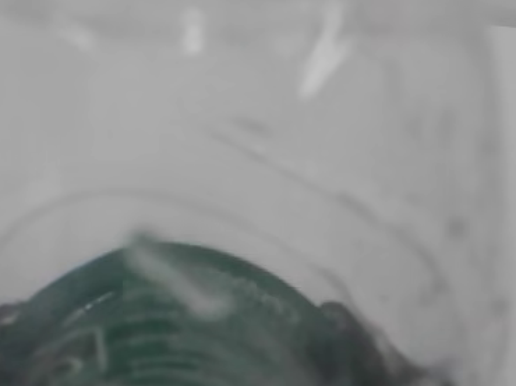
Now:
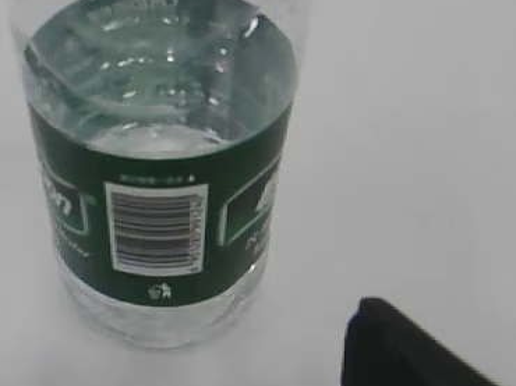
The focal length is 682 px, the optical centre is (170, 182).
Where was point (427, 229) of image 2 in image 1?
out of view
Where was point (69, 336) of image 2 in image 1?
out of view
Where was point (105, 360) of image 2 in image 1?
out of view
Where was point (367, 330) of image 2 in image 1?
on the gripper
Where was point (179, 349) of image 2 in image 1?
out of view
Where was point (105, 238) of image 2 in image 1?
out of view
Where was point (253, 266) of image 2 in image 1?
out of view
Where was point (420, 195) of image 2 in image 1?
out of view
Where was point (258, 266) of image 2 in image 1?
out of view
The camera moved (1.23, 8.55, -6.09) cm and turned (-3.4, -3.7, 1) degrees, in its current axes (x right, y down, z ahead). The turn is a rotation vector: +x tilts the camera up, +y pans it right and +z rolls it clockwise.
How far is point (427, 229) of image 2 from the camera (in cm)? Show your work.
In image 1: out of view, so can't triangulate
Estimated depth: about 22.0 cm
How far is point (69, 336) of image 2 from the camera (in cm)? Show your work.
In image 1: out of view, so can't triangulate
Estimated depth: about 19.4 cm
